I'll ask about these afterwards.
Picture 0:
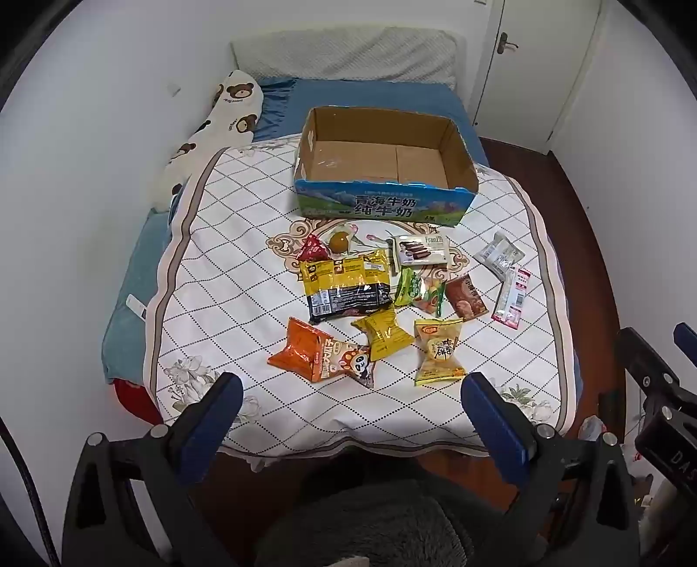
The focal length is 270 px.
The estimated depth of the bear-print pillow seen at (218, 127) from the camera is 94.5 centimeters.
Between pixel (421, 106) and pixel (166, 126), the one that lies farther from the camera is pixel (421, 106).
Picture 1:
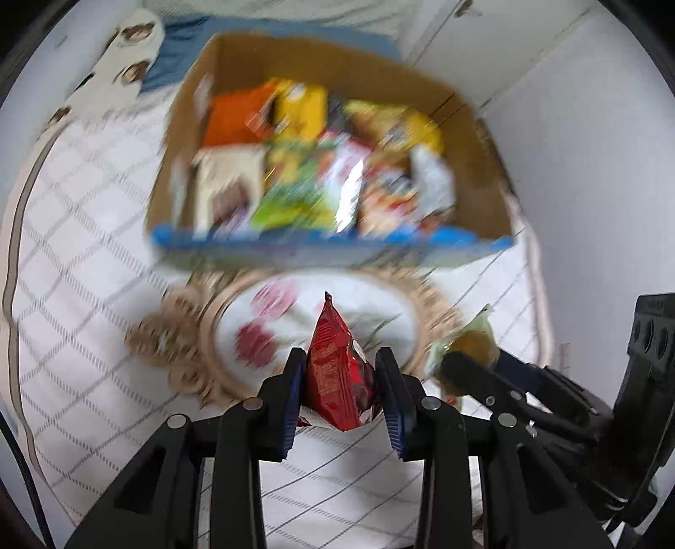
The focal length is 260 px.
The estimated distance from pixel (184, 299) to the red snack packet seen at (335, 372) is 17.5 centimeters.
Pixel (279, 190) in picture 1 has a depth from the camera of 21.1 centimeters.
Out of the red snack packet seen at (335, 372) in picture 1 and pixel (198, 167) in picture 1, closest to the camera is the red snack packet seen at (335, 372) in picture 1.
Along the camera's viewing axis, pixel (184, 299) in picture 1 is 19.8 centimeters out.
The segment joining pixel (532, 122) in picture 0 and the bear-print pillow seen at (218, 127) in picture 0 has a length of 211.5 centimeters.
